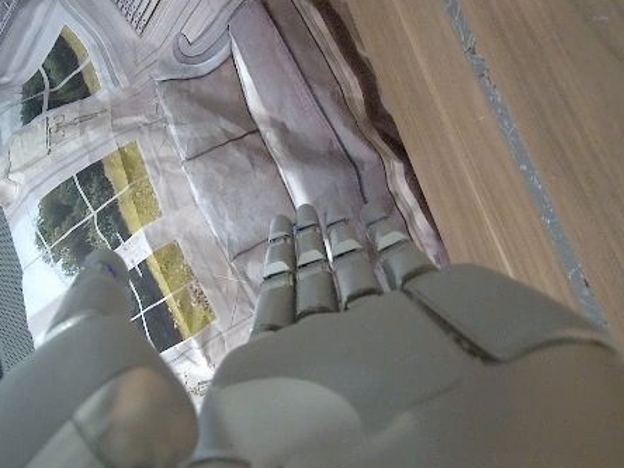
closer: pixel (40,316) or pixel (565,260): pixel (565,260)
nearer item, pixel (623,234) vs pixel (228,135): pixel (623,234)
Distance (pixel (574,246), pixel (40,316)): 32.5 inches
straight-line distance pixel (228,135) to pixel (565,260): 19.3 inches
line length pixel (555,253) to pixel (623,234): 2.7 inches
